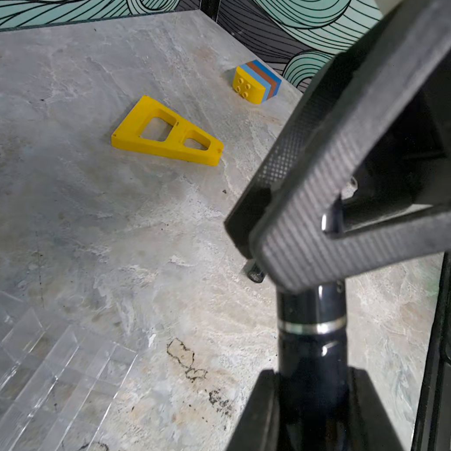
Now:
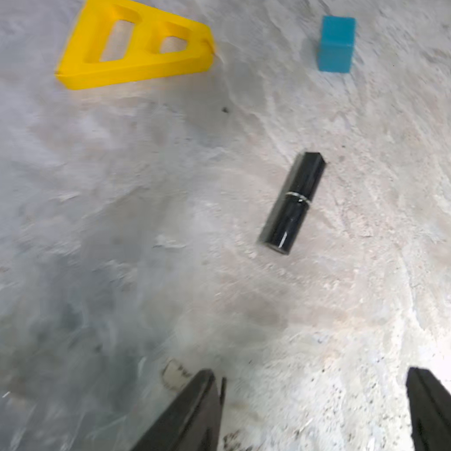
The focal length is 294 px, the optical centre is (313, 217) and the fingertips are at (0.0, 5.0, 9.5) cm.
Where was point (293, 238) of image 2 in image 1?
[264, 274]
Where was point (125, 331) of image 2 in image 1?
[142, 314]
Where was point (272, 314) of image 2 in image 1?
[247, 318]
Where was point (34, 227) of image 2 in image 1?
[71, 230]
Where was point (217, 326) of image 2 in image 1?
[210, 320]
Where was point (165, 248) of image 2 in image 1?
[177, 265]
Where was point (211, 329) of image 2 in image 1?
[206, 321]
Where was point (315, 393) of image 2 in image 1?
[271, 368]
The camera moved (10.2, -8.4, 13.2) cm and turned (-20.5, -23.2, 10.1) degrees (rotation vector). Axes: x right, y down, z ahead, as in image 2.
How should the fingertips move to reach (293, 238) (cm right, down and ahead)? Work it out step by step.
Same point in image 1: (264, 274)
Lens distortion: small
With the camera's turn undone = (264, 274) rotated by (20.5, 23.2, -10.1) degrees = (387, 164)
Disparity in x = 387 - 293 = 94 px
Pixels from centre = 387 - 313 = 74 px
Depth = (focal length * move right - pixels from centre * move ahead) / disparity = (294 * 10.2 - 74 * 13.2) / 94 = (2998.8 - 976.8) / 94 = 2022 / 94 = 21.5 cm
Right of the camera = (x - centre x) * depth / focal length = (293 - 313) * 21.5 / 294 = -1.5 cm
Down from the camera = (y - centre y) * depth / focal length = (238 - 217) * 21.5 / 294 = 1.5 cm
Offset = (right, down, depth) - fingertips = (-1.5, 1.5, 21.5) - (0.0, 5.0, 9.5) = (-1.5, -3.5, 12.0) cm
Between the fingers? no
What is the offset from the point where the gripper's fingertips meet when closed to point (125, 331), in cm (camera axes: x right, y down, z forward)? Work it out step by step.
Same point in image 1: (142, 314)
Lens distortion: small
With the camera's turn undone = (142, 314) rotated by (20.5, 23.2, -10.1) degrees = (290, 214)
Disparity in x = 290 - 125 = 165 px
Pixels from centre = 290 - 313 = -23 px
Depth = (focal length * move right - pixels from centre * move ahead) / disparity = (294 * 10.2 - (-23) * 13.2) / 165 = (2998.8 - (-303.6)) / 165 = 3302.4 / 165 = 20.0 cm
Right of the camera ≈ -12.8 cm
Down from the camera ≈ 7.2 cm
Offset = (right, down, depth) - fingertips = (-12.8, 7.2, 20.0) - (0.0, 5.0, 9.5) = (-12.8, 2.2, 10.5) cm
Between the fingers? no
